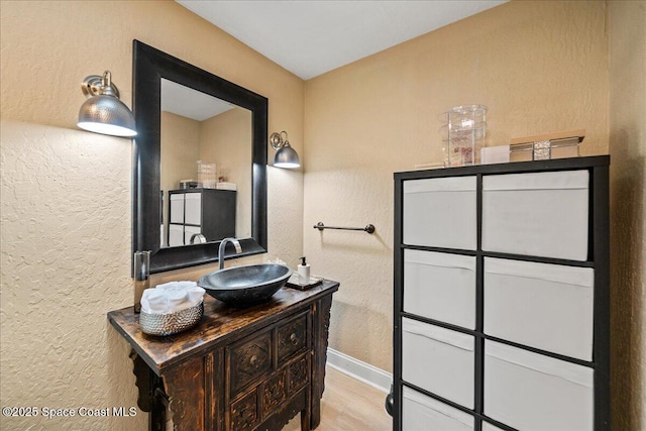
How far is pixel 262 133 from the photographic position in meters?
1.88

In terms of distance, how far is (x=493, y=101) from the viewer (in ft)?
4.72

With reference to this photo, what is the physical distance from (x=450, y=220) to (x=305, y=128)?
5.16ft

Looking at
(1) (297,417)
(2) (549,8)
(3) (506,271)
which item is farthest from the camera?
(1) (297,417)

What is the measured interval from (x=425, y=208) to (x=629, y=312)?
84 cm

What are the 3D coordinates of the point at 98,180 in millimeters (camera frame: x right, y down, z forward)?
(-1037, -163, 1152)

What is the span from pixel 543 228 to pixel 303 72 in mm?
2012

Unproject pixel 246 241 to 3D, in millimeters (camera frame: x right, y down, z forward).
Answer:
(-546, 188, 1790)

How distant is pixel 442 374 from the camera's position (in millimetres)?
1168

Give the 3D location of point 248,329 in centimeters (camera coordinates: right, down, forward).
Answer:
(-33, 50, 110)

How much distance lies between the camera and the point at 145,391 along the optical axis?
126 cm

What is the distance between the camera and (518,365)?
3.27ft

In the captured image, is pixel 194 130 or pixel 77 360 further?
pixel 194 130

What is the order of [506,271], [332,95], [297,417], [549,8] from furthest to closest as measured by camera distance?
[332,95]
[297,417]
[549,8]
[506,271]

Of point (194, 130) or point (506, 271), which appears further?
point (194, 130)

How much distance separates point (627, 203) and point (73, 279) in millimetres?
2303

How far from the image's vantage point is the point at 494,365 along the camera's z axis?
1048 mm

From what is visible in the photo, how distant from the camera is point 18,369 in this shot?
96 centimetres

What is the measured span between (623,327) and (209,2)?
2528mm

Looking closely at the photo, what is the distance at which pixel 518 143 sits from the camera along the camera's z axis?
1185 millimetres

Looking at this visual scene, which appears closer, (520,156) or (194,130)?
(520,156)

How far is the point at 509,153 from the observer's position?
1.17m

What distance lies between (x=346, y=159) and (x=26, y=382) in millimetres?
2035
